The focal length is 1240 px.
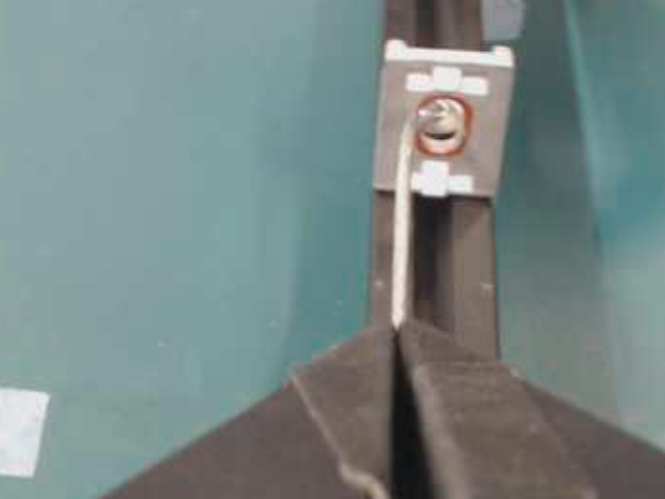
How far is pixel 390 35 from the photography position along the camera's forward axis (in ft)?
0.762

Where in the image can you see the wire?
(400, 251)

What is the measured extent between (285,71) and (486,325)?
0.107 meters

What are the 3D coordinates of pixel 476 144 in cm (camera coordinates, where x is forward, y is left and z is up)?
(19.5, -2.3, 1.6)

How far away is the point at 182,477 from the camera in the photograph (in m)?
0.090

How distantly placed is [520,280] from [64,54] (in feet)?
0.367

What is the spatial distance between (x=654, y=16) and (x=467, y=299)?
13.9cm

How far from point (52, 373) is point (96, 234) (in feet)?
0.110

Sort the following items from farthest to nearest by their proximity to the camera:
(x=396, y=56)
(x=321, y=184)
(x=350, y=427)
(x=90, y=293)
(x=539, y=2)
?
(x=539, y=2) → (x=321, y=184) → (x=90, y=293) → (x=396, y=56) → (x=350, y=427)

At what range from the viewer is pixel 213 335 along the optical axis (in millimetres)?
226

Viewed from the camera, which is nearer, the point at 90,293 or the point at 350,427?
the point at 350,427

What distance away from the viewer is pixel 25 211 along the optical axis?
0.799 ft

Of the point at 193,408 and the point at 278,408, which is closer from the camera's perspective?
the point at 278,408

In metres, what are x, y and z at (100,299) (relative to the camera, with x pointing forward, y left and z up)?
(0.230, 0.043, -0.009)

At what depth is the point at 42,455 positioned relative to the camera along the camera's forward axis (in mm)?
207

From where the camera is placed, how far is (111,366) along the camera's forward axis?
0.220 metres

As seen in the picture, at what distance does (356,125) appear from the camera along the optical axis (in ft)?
0.869

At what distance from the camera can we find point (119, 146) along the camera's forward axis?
0.257 metres
